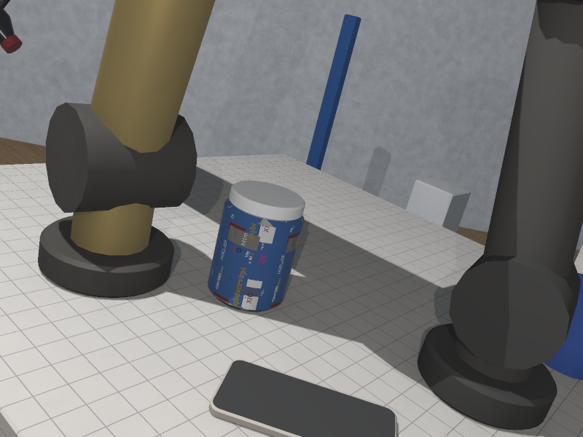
the spot at (144, 311) distance from viewpoint = 55.0 cm
farther target (the jar @ (256, 245), the phone @ (295, 406)) = the jar
distance from camera to the spot at (546, 364) = 64.6 cm
